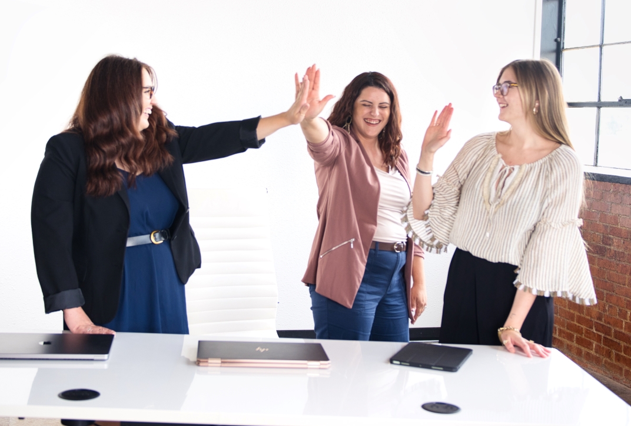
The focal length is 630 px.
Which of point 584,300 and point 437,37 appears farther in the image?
point 437,37

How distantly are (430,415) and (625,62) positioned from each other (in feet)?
11.9

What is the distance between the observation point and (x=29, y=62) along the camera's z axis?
148 inches

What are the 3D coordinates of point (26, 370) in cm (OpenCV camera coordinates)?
(-73, 39, 159)

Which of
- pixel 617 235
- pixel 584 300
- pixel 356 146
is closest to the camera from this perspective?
pixel 584 300

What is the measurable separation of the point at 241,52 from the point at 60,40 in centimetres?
111

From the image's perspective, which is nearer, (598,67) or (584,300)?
(584,300)

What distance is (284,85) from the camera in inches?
167

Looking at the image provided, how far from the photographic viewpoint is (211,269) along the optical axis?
2.79 metres

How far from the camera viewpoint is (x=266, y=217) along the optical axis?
2898 millimetres

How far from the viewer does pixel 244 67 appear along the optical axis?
414 centimetres

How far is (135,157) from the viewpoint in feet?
6.57

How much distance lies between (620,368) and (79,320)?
3299mm

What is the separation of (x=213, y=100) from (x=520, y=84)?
250 centimetres

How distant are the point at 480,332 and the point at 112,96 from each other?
1.40 meters

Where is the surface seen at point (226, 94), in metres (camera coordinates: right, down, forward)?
(-0.58, -0.78, 4.13)

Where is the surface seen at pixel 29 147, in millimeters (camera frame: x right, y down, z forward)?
(-1737, -399, 3823)

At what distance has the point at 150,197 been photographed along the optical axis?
2.02 meters

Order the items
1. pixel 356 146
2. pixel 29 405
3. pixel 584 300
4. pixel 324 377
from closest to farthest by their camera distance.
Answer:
pixel 29 405, pixel 324 377, pixel 584 300, pixel 356 146

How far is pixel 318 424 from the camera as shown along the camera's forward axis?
54.1 inches

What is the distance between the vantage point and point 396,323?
97.1 inches

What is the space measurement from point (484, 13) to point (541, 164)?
298 centimetres

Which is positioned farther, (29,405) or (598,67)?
(598,67)
